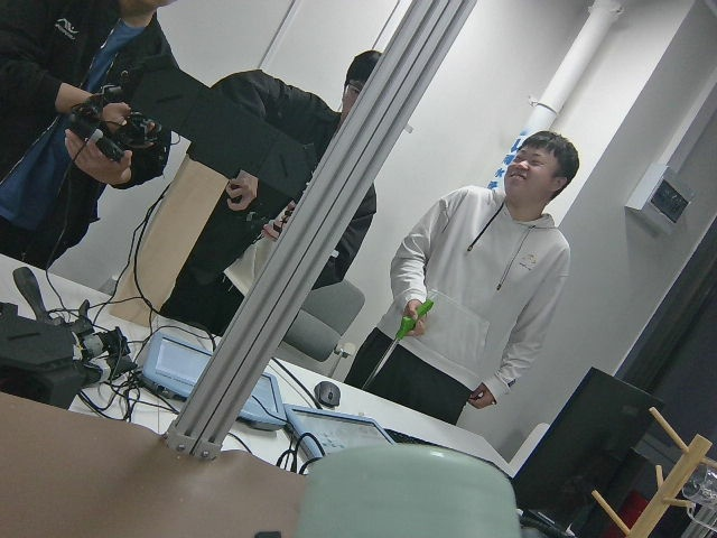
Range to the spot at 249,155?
117 centimetres
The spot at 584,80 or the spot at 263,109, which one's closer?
the spot at 263,109
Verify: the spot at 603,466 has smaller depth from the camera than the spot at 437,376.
yep
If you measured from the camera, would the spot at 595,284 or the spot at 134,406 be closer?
the spot at 134,406
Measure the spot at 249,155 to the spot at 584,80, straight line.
216 centimetres
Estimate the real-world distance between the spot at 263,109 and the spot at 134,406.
85 centimetres
